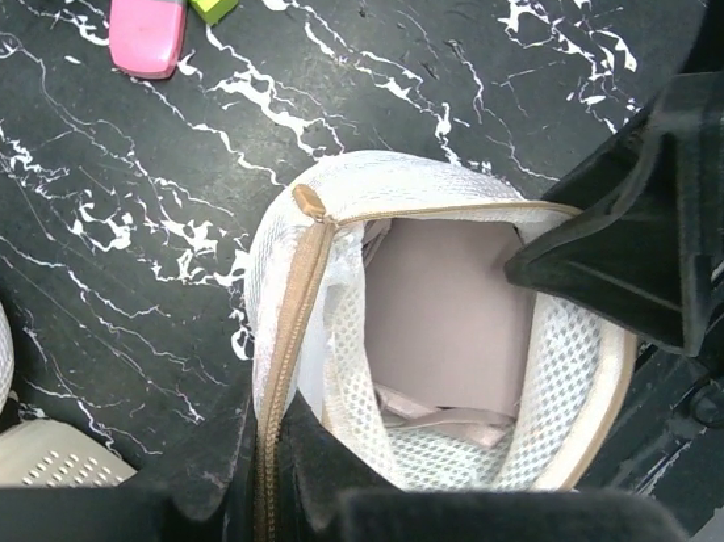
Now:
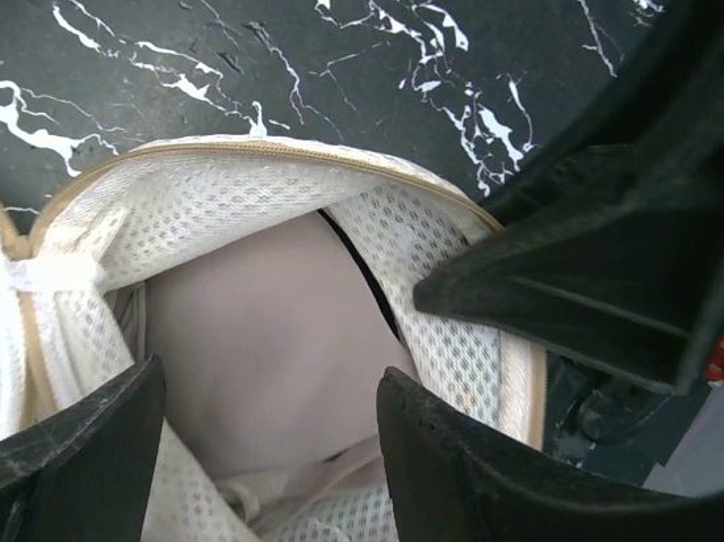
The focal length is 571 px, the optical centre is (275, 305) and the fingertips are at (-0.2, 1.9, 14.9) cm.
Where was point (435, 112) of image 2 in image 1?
[596, 122]
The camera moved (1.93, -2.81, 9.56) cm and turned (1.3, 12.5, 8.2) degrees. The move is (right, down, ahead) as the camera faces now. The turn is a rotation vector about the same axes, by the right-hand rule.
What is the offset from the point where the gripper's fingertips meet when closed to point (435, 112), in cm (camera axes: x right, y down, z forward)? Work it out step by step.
In image 1: (596, 122)
Lens distortion: small, but the point shifts too little to triangulate reliably
Depth by eye: about 31.6 cm
Right of the camera: about 9.0 cm
Down from the camera: about -10.8 cm
From the fingertips = (right, down, depth) - fingertips = (9.0, -10.8, 31.6) - (-0.2, 1.9, 14.9) = (9.2, -12.7, 16.7) cm
Is that point where the fingertips would close? no
